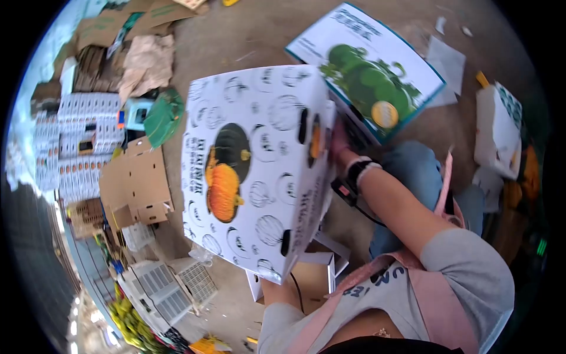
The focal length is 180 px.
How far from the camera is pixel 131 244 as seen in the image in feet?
4.230

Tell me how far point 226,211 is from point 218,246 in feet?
0.289

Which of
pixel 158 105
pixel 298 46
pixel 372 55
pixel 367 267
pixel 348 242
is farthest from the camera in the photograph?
pixel 158 105

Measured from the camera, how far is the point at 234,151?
273 mm

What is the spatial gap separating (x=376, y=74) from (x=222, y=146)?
1.170 feet

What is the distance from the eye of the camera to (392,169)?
0.300 m

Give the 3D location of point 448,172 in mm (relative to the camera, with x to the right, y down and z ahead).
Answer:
(365, -15, 260)

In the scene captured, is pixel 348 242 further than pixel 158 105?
No

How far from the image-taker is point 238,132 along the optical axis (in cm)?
26.9

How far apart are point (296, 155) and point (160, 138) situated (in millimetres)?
1155

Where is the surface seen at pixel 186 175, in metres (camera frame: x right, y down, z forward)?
(-0.191, -0.007, 0.336)

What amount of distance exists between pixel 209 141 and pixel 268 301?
379 millimetres

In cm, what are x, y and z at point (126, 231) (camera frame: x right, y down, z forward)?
(-150.6, 51.4, 124.6)

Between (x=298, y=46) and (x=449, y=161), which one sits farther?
(x=298, y=46)

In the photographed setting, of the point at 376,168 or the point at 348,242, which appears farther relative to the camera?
the point at 348,242

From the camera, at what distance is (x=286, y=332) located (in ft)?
0.677

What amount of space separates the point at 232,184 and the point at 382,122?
0.324 m

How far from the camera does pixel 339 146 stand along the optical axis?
42.2cm

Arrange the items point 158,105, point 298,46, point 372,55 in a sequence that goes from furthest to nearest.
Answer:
point 158,105, point 298,46, point 372,55

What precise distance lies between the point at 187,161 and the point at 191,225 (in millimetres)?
137

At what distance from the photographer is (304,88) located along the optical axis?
0.720 feet

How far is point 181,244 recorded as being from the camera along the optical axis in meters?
1.326

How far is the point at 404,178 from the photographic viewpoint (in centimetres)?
27.3
